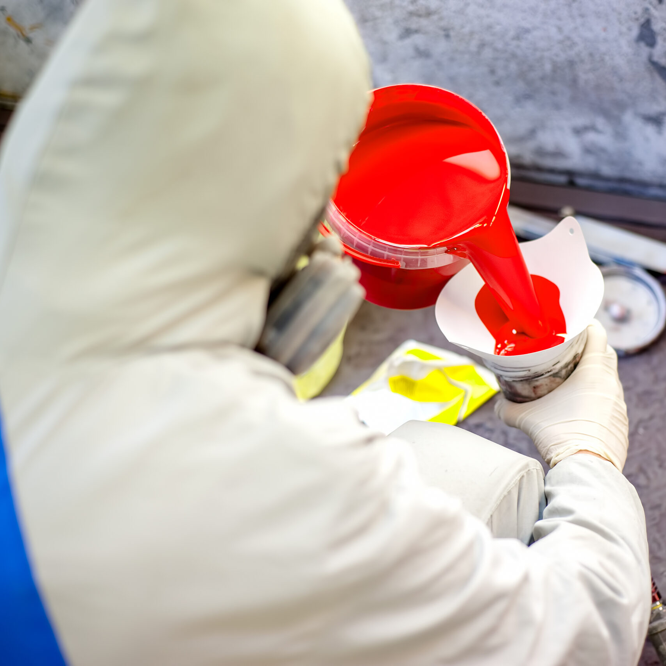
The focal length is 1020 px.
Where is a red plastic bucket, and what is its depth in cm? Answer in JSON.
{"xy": [417, 190], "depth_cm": 86.0}
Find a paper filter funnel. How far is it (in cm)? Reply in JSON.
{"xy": [574, 305], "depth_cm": 90.3}
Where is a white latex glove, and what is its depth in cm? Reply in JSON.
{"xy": [577, 409], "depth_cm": 93.2}
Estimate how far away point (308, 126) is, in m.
0.62
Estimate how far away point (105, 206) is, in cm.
58.6
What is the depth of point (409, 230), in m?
0.84
